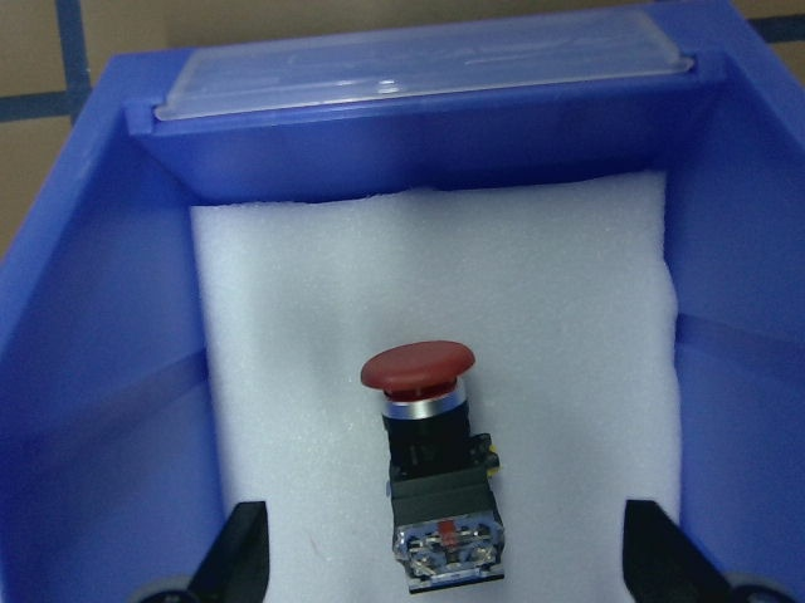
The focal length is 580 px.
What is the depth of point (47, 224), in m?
0.140
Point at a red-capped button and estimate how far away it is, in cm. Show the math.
Pixel: (415, 371)
Edge pixels: (361, 381), (474, 361)
Size in the image = sqrt((474 - 361)**2 + (381 - 361)**2) = 115 px
Physical size ~ 3.7 cm
Depth = focal length * physical size / size in the image = 580 * 3.7 / 115 = 18.7 cm
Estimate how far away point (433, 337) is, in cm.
21.4
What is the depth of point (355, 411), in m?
0.217
